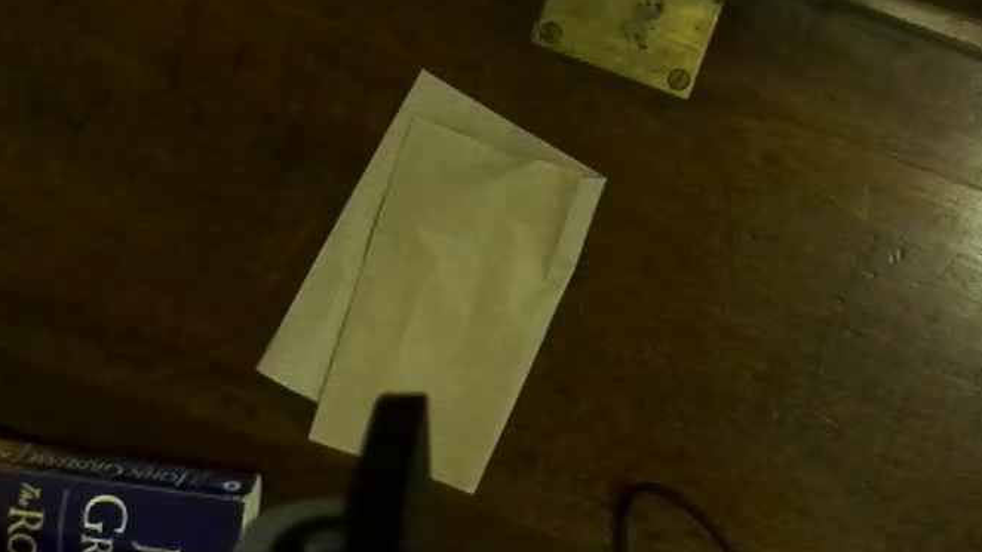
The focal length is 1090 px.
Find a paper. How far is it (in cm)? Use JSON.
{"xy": [441, 270], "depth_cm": 52.6}
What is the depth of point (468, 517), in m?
0.543
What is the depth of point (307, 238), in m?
0.527
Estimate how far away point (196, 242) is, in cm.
52.9
